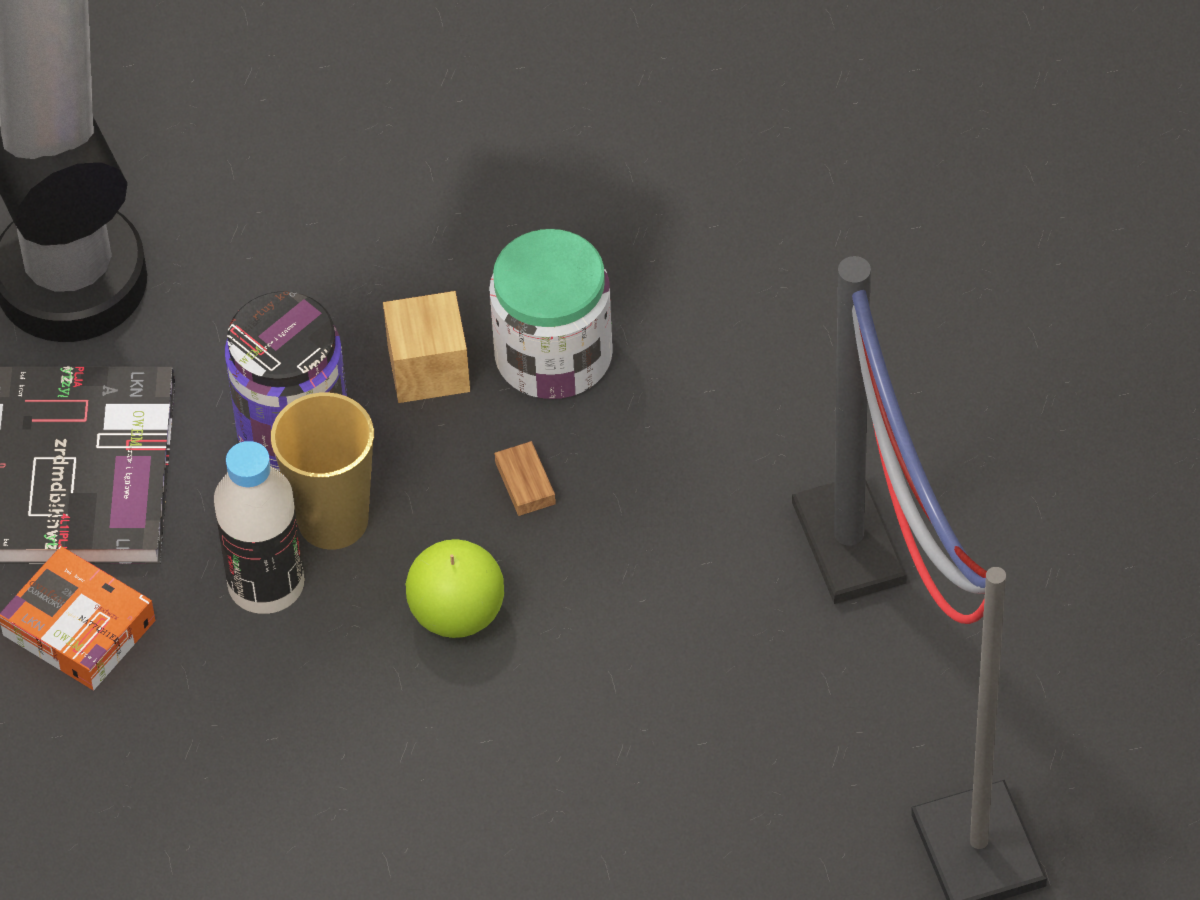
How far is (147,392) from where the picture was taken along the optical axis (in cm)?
377.2

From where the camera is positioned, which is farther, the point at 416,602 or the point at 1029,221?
the point at 1029,221

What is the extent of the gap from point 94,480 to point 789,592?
1.679 ft

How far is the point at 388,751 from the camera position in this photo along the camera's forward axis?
3.615 metres

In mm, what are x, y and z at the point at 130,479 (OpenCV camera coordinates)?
(-341, 21, 3729)

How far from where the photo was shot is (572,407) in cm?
377.8

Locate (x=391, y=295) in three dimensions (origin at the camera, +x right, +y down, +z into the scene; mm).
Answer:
(-156, -116, 3841)

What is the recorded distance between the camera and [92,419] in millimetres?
3760

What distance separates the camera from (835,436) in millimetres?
3589

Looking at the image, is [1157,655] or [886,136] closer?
[1157,655]

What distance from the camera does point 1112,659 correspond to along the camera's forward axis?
3641 mm

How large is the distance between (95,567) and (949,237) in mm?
694

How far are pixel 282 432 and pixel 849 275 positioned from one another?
0.467 meters

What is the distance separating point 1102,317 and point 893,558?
10.82 inches

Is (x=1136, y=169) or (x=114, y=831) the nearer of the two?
(x=114, y=831)

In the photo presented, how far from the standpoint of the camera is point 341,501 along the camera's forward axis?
3.654m

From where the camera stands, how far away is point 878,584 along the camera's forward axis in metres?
3.669
